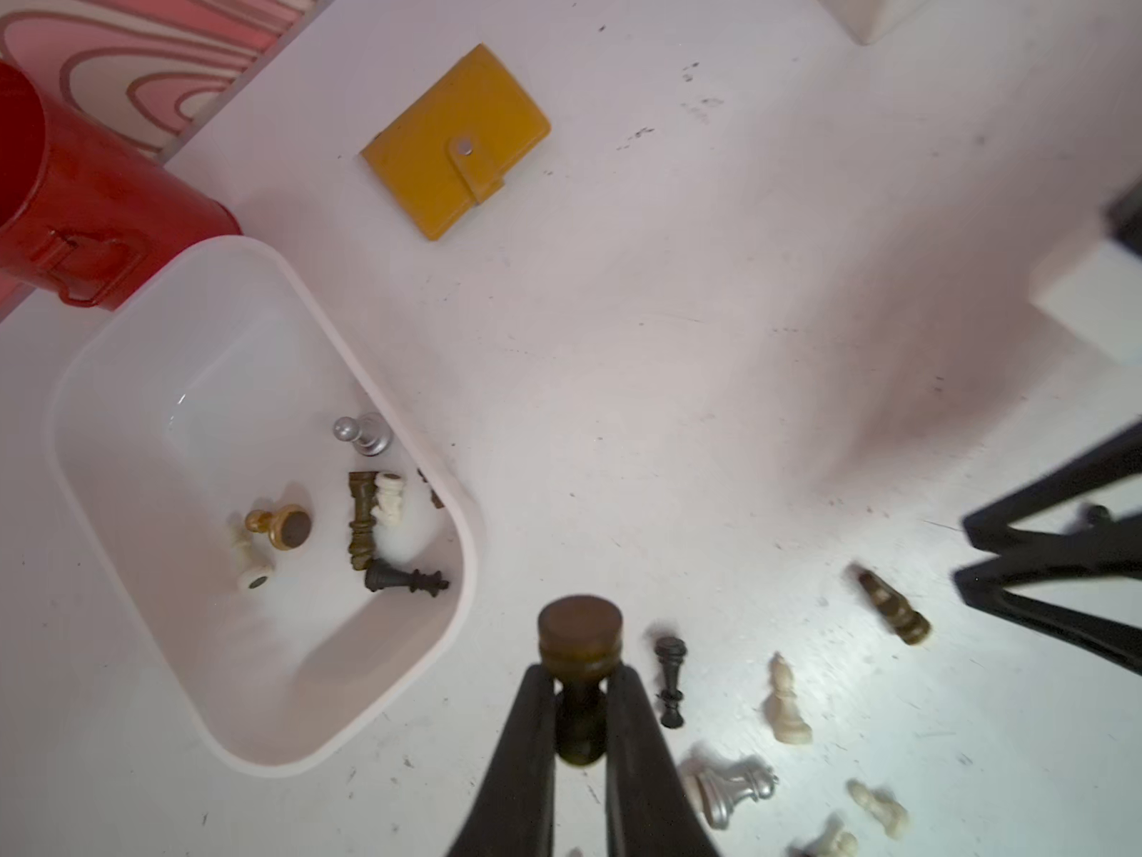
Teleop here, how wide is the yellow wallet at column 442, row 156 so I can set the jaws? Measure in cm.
10.2 centimetres
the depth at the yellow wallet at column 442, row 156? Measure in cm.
30.3 centimetres
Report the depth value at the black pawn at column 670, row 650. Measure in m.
0.259 metres
